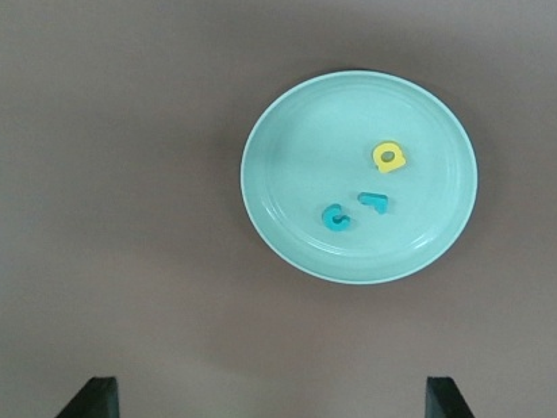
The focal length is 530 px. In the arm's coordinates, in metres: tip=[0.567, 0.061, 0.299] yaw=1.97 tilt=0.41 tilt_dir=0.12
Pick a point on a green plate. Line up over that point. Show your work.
Green plate: pixel (300, 153)
Going straight down, the gripper lands at: (337, 94)
Gap right in the picture ≈ -0.031 m
Gap up in the picture ≈ -0.053 m
Picture right, in the arm's axes = (cos(yaw), sin(yaw)) = (cos(1.97), sin(1.97)) = (-0.389, 0.921)
Picture up, in the arm's axes = (-sin(yaw), cos(yaw)) = (-0.921, -0.389)
Move = gap right × picture right + gap up × picture up = -0.031 × (-0.389, 0.921) + (-0.053) × (-0.921, -0.389) = (0.061, -0.008) m
Target = tip + move = (0.567, 0.061) + (0.061, -0.008) = (0.628, 0.053) m
Length of the move = √(0.061² + (-0.008)²) = 0.062 m
Lined up before the move (within 0.02 m)? 0.062 ≥ 0.02, so no
